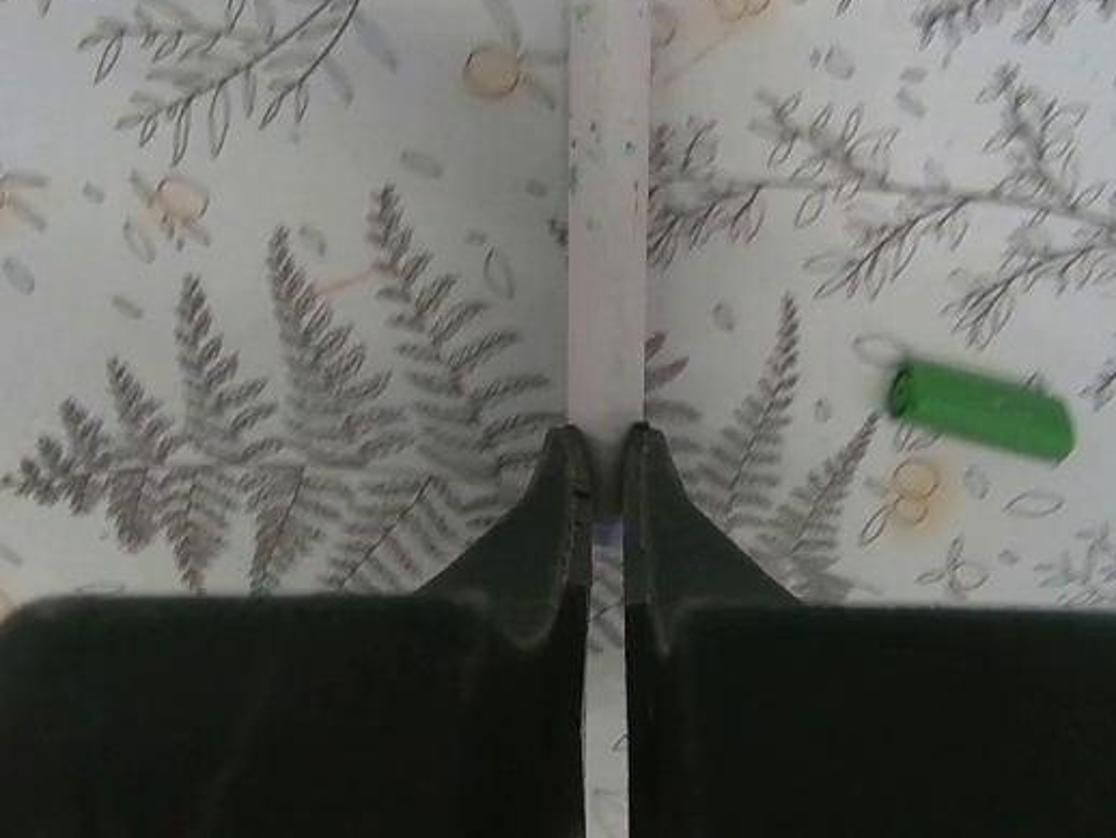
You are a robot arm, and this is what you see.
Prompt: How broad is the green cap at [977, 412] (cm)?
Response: 1.3 cm

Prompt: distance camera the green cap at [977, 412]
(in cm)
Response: 14.9 cm

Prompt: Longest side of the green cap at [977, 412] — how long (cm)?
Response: 3.3 cm

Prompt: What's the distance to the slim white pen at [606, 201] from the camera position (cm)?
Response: 13.5 cm

